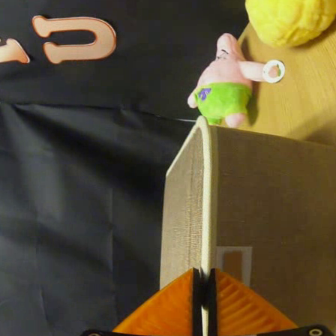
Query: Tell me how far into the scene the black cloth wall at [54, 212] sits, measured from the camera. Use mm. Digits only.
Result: 993
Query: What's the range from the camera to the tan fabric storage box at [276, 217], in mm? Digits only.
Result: 178
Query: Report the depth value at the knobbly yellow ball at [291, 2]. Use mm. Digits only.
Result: 196
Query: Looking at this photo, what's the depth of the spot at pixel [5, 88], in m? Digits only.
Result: 1.043
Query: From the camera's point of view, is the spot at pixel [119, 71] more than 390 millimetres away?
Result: Yes.
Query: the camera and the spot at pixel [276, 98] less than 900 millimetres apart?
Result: Yes.
